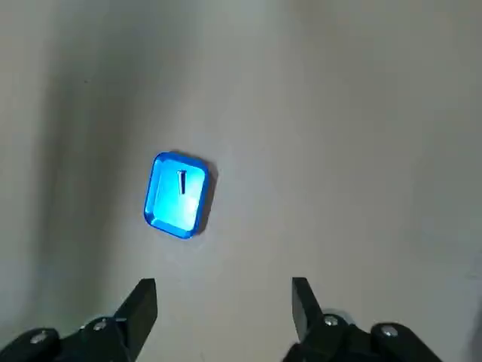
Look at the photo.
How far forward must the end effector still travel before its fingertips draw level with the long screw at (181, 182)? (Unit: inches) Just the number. 9.6
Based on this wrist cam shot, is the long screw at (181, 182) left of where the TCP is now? Yes
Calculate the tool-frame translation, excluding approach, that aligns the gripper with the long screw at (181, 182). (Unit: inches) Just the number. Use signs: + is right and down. [-2.9, -1.0]
